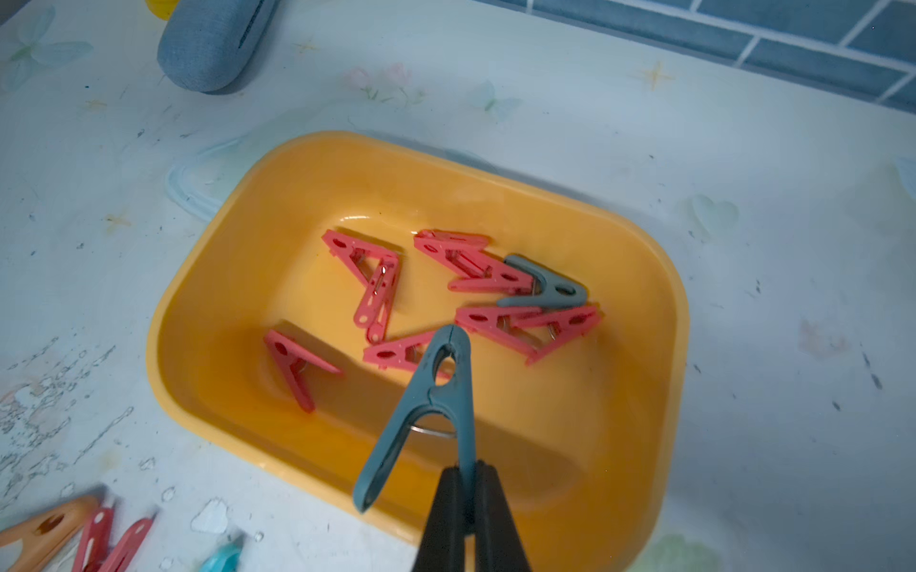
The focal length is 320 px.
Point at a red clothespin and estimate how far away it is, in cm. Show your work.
Pixel: (453, 249)
Opposite edges: (470, 291), (476, 235)
Size in pixels = sqrt((476 - 470)^2 + (291 - 235)^2) = 56 px
Actual size: about 3.7 cm
Depth = focal length * actual size / size in pixels = 320 * 3.7 / 56 = 21.1 cm
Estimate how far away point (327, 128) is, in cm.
28.6
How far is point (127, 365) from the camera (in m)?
0.222
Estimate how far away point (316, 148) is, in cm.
19.7
